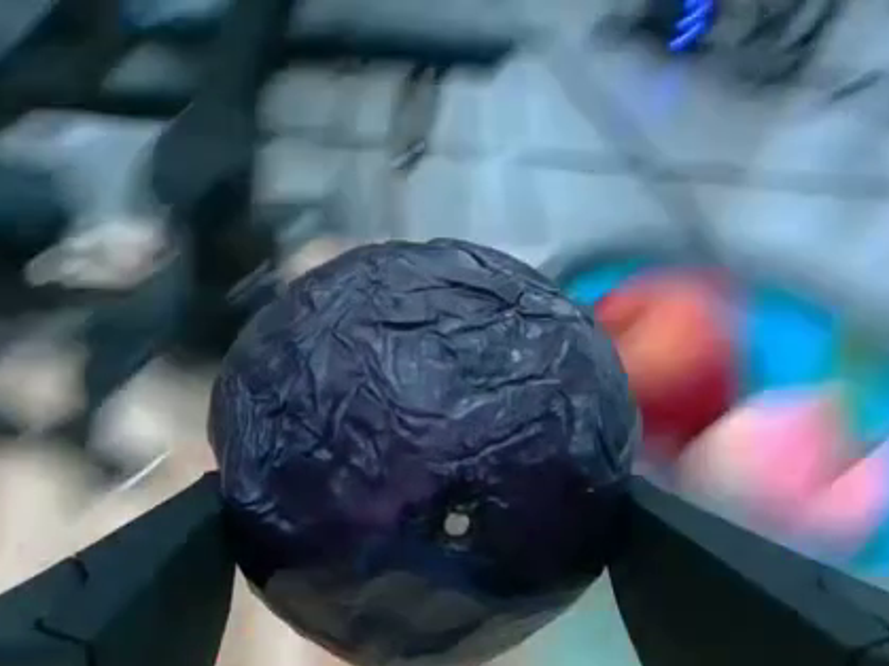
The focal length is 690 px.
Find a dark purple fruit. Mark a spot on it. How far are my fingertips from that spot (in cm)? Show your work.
Where the fingertips would meet: at (426, 504), depth ≈ 10.9 cm
Dark purple fruit: at (425, 450), depth ≈ 8.3 cm
Ahead = object depth − fingertip depth = 8.3 − 10.9 = -2.6 cm
Right of the fingertips ≈ -0.3 cm
Down from the fingertips ≈ -1.1 cm
Total distance = √(ahead² + right² + down²) = √((-2.6)² + (-0.3)² + (-1.1)²) = 2.8 cm
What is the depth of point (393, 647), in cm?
9.3
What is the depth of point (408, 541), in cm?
8.4
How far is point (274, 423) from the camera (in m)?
0.088
